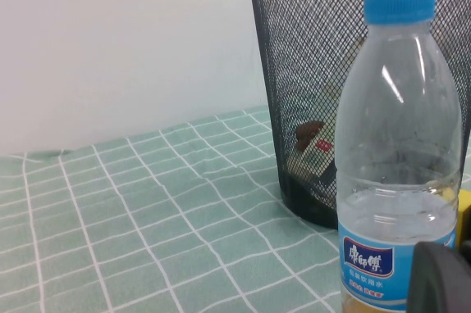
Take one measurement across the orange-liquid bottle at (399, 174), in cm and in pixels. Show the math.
Real span ≈ 6.1 cm
Opposite edges: (336, 174), (460, 174)
Apparent span = 460 - 336 = 124 px
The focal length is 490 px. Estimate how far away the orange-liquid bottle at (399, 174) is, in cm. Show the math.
Depth = focal length * real span / apparent span = 490 * 6.1 / 124 = 24.1 cm
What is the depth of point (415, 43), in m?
0.23
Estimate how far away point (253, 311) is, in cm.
37.0
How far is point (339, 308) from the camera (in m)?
0.36
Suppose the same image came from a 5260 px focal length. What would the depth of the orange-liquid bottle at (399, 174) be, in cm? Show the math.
Depth = focal length * real span / apparent span = 5260 * 6.1 / 124 = 258.8 cm
